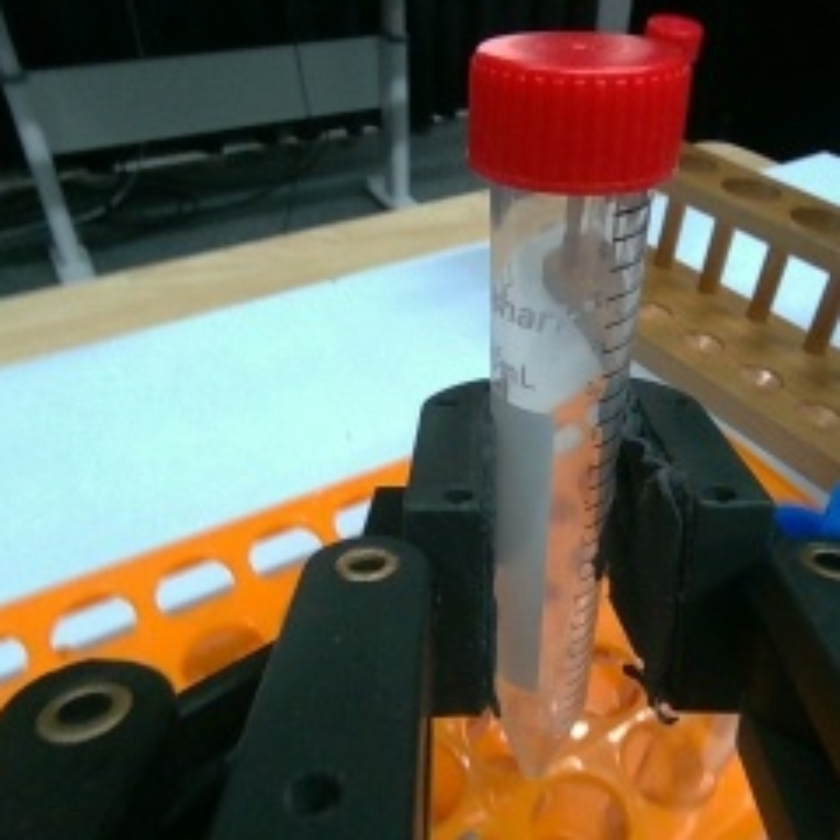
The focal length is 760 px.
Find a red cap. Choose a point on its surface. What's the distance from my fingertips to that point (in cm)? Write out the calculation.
Where the fingertips would meet: at (552, 465), depth ≈ 11.2 cm
Red cap: at (579, 96), depth ≈ 5.7 cm
Forward = object depth − fingertip depth = 5.7 − 11.2 = -5.5 cm
Right of the fingertips ≈ -0.3 cm
Down from the fingertips ≈ -3.1 cm
Distance = √(forward² + right² + down²) = √((-5.5)² + (-0.3)² + (-3.1)²) = 6.3 cm
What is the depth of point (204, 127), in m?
1.572
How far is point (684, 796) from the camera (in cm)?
14.3
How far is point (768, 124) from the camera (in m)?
1.194
